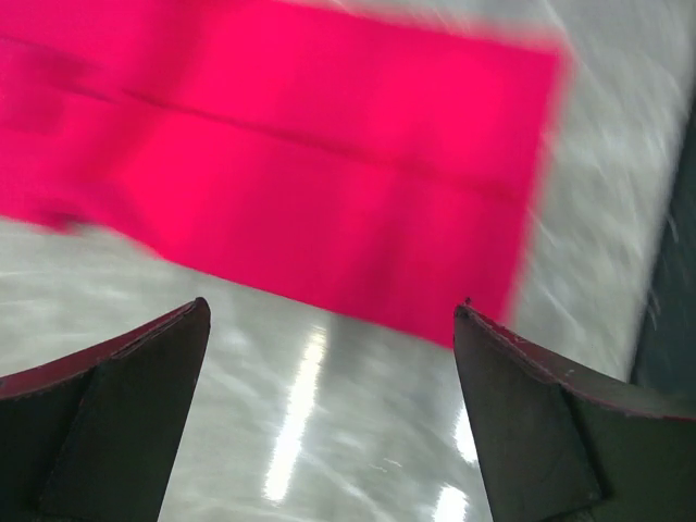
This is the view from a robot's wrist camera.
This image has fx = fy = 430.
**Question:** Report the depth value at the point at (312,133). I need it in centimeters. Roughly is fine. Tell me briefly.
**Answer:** About 33 centimeters from the camera.

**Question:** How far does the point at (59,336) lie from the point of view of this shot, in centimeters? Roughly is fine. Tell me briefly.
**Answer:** Approximately 33 centimeters.

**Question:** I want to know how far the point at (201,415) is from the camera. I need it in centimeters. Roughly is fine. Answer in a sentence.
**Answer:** The point at (201,415) sits about 31 centimeters away.

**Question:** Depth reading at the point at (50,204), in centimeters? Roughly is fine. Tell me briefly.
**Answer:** 34 centimeters.

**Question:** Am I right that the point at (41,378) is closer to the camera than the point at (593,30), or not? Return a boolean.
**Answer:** True

